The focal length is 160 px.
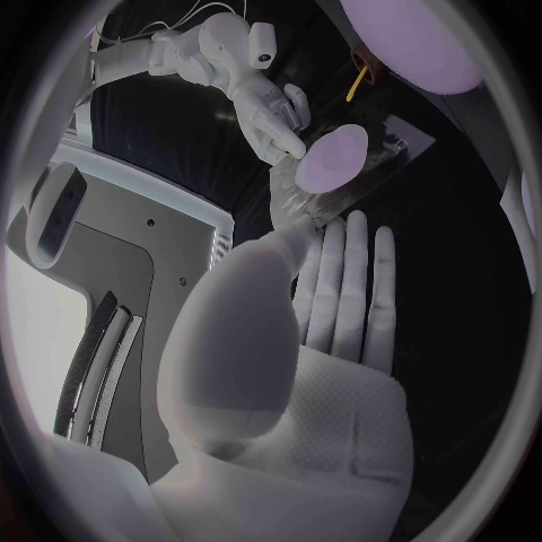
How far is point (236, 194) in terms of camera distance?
1.455 metres

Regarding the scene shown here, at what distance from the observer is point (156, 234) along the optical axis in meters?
1.105

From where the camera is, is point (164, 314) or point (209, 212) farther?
point (209, 212)

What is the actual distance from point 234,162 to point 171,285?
984 millimetres

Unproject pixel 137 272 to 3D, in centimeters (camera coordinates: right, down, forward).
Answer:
(-109.1, 0.5, 95.7)

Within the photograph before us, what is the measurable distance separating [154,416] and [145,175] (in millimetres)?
1724

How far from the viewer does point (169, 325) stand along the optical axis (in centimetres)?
105.3

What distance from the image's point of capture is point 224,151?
1.054 meters

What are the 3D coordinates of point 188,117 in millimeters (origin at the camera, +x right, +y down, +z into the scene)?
(-597, -873, 780)

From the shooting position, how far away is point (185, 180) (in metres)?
1.240

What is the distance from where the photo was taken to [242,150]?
3.503ft

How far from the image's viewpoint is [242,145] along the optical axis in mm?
1027

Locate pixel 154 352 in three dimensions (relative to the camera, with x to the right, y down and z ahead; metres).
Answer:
(-0.929, 0.510, 0.932)

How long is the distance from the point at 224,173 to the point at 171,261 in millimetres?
774

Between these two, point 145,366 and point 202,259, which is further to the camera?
point 202,259

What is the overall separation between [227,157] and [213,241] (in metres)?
0.650

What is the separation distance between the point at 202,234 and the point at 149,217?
526 millimetres

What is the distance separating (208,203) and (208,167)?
14.37 inches

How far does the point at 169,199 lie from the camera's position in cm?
121.7

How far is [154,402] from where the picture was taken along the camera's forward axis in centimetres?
83.0

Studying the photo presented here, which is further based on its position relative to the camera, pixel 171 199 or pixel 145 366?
pixel 171 199
